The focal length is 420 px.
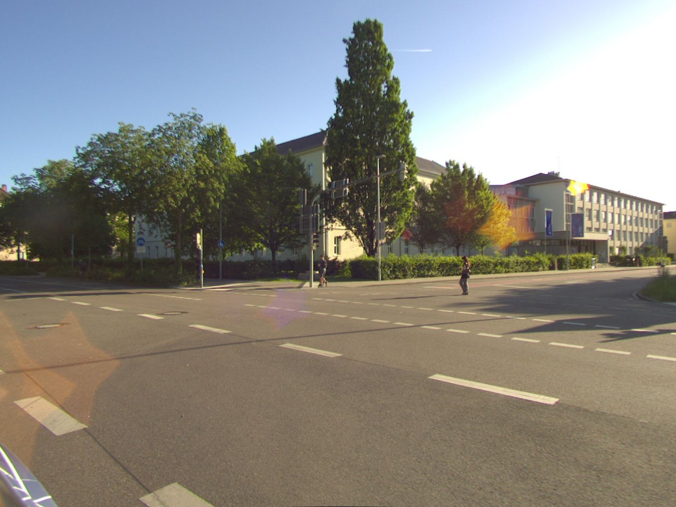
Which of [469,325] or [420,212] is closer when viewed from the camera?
[469,325]

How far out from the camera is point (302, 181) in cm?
3464

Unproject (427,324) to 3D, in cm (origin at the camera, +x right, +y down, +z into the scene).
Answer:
(211, 163, 989)

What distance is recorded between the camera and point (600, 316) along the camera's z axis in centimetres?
1177

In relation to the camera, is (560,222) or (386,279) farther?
(560,222)

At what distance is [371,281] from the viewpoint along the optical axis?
98.4 ft

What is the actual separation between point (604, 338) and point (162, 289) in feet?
76.6

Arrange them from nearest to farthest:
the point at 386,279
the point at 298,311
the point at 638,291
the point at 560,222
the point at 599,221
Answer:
the point at 298,311
the point at 638,291
the point at 386,279
the point at 560,222
the point at 599,221

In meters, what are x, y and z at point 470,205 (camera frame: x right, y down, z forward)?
(13.30, -4.69, 42.07)

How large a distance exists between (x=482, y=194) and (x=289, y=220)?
2209 centimetres

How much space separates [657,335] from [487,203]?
114 feet

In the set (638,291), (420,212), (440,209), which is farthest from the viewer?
(440,209)

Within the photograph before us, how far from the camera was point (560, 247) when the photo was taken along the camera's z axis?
55.0 meters

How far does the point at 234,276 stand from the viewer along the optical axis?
3142 centimetres

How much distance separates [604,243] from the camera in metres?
61.5

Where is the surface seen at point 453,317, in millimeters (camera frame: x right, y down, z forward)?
(3140, 1668, 11395)

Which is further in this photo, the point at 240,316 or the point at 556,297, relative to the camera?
the point at 556,297

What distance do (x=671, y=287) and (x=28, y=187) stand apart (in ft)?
166

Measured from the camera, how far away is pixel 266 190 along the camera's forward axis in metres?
33.6

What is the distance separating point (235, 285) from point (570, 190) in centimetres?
6347

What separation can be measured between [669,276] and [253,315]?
21.3m

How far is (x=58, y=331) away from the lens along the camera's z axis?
9.27 meters

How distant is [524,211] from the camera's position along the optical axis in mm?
69520
